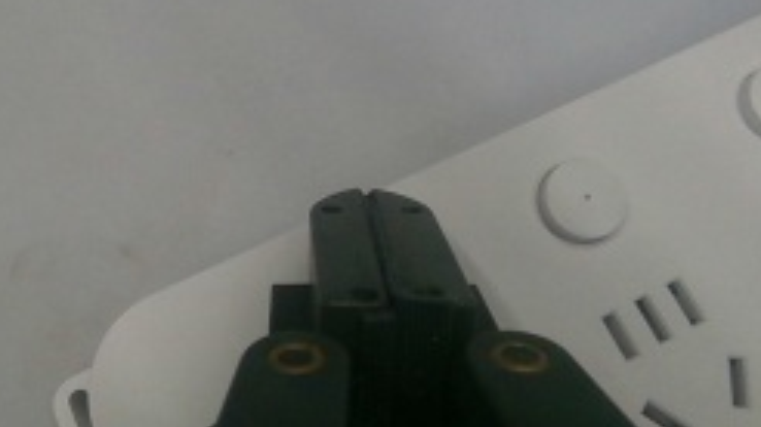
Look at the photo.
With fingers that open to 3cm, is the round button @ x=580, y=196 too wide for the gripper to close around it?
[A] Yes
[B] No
[B]
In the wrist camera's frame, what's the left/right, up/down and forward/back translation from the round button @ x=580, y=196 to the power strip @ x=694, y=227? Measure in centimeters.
2.0cm right, then 0.5cm down, then 0.0cm back.
